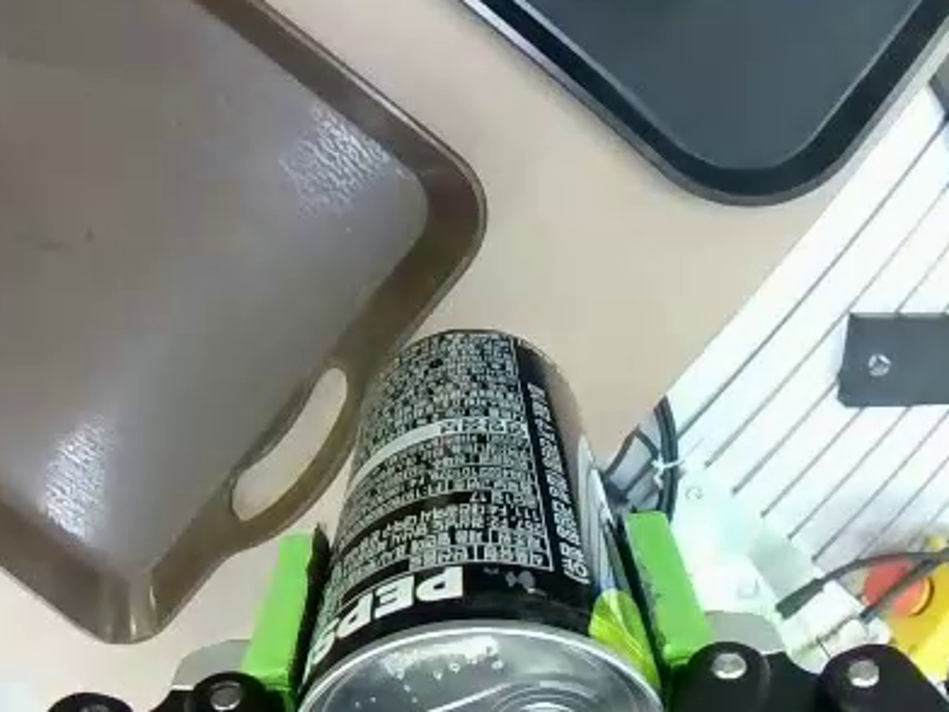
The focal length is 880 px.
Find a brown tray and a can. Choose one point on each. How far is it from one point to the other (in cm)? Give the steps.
Brown tray: pixel (59, 233), depth ≈ 35.8 cm
Can: pixel (478, 693), depth ≈ 10.0 cm
Offset across the image ≈ 18.6 cm
Depth offset = 35.8 - 10.0 = 25.8 cm
Straight-line distance = sqrt(offset across the image^2 + depth offset^2) = sqrt(18.6^2 + 25.8^2) = 31.8 cm
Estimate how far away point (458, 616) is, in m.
0.10
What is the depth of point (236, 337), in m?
0.37
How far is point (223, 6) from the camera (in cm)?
33.4
